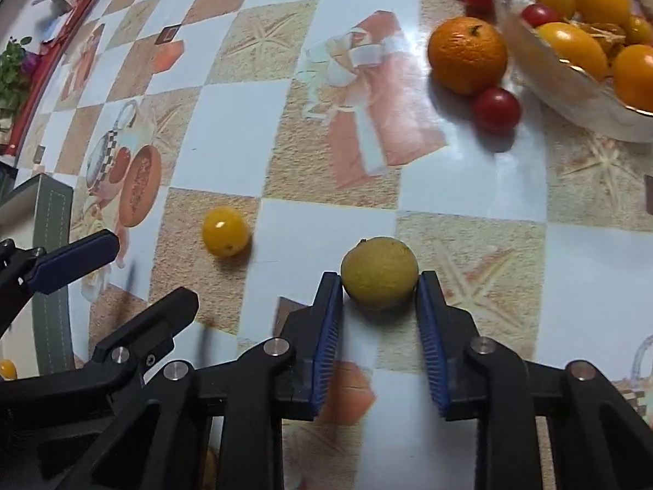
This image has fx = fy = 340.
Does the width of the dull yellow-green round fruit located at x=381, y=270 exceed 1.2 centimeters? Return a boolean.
true
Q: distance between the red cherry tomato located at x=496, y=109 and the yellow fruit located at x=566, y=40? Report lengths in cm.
approx. 4.4 centimeters
